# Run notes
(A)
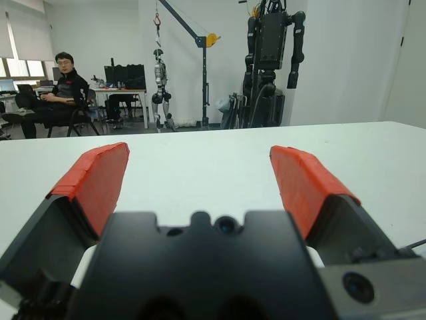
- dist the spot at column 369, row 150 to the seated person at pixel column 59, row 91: 281 centimetres.
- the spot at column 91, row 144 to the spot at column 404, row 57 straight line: 316 centimetres.
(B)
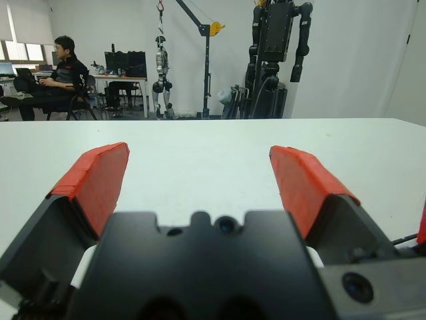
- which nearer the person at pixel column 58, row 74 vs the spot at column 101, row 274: The spot at column 101, row 274.
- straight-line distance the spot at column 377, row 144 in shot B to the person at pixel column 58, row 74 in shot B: 282 centimetres.
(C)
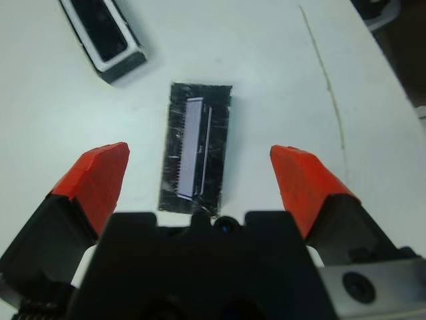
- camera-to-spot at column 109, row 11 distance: 18 centimetres.
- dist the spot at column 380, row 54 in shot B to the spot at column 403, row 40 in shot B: 28 centimetres.
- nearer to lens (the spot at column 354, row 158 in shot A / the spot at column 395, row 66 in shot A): The spot at column 354, row 158 in shot A.
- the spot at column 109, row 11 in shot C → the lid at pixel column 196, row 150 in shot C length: 15 centimetres.
